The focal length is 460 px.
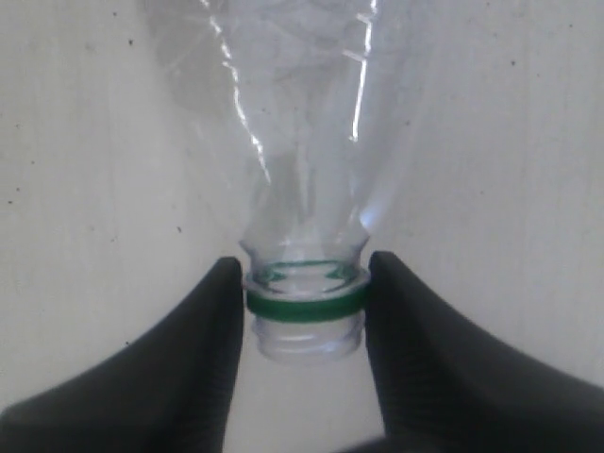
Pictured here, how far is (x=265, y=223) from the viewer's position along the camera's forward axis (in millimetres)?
135

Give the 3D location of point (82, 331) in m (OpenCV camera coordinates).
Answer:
(-0.076, 0.044, 0.164)

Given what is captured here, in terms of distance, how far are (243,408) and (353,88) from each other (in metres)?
0.111

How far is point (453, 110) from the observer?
0.390ft

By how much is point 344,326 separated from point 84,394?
0.064m

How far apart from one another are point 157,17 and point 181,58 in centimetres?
1.3

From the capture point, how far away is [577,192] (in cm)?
11.8

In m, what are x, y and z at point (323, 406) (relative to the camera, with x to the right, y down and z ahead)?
(0.007, 0.065, 0.151)

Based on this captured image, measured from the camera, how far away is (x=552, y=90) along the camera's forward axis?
4.45 inches

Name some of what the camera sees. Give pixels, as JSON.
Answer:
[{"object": "plastic water bottle", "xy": [303, 142]}]

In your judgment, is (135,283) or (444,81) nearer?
(444,81)

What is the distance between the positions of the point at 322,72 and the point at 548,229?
0.236ft

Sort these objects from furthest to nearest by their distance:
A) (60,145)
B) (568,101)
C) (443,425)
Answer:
1. (60,145)
2. (568,101)
3. (443,425)

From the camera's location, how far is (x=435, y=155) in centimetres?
12.3

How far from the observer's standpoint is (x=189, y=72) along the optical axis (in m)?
0.129

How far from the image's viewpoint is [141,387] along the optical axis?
0.212ft

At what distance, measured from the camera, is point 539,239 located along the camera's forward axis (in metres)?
0.123

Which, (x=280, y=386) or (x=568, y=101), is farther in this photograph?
(x=280, y=386)
